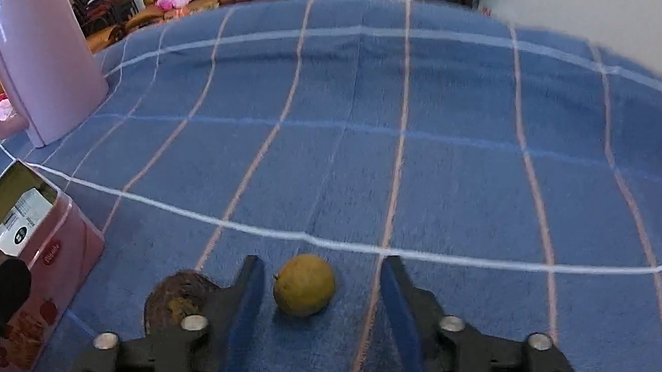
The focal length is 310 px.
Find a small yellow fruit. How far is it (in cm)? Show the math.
Position in the image: (305, 285)
Endpoints: (282, 267), (327, 306)
Size in the image = √((327 − 282)² + (306 − 267)²) = 60 px
True size ≈ 2.4 cm
Distance from the camera = focal length × true size ÷ size in the image = 310 × 2.4 ÷ 60 = 12.4 cm
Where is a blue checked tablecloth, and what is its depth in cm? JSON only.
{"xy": [418, 164], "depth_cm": 18.2}
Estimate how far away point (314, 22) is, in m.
0.24
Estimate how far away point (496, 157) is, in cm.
17.8
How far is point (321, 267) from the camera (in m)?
0.12
